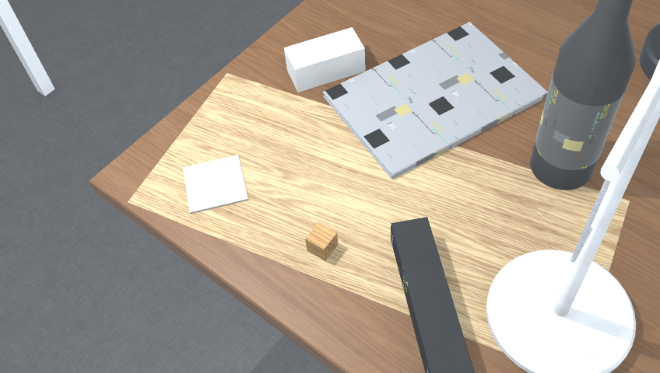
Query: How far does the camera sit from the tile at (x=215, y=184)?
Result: approx. 89.7cm
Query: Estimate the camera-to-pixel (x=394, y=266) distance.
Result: approx. 81.5cm
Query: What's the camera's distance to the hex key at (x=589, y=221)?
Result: approx. 36.5cm
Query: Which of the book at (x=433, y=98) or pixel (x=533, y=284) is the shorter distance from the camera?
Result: pixel (x=533, y=284)
